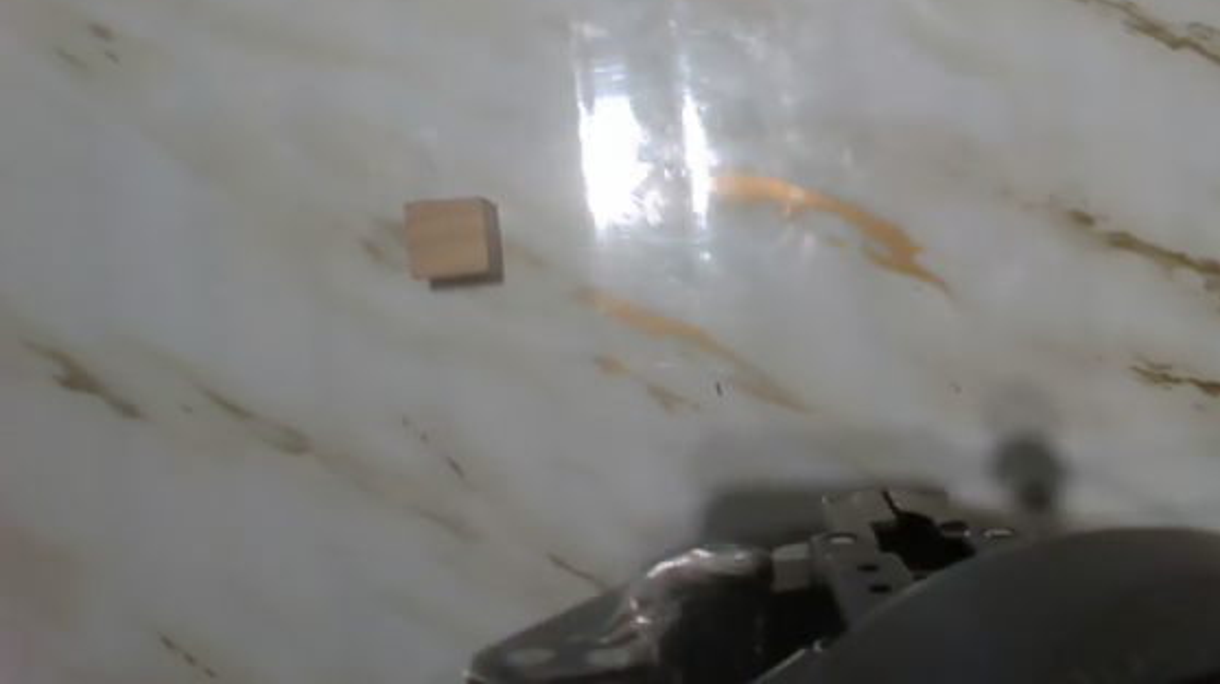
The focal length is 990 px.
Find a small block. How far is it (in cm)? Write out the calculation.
Pixel: (453, 226)
Edge pixels: (409, 244), (499, 238)
Apparent span = √((499 − 409)² + (244 − 238)²) = 90 px
Actual span ≈ 3.4 cm
Distance from the camera = focal length × actual span / apparent span = 990 × 3.4 / 90 = 37.4 cm
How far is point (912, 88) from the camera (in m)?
0.42
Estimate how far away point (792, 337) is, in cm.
41.5
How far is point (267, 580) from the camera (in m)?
0.41
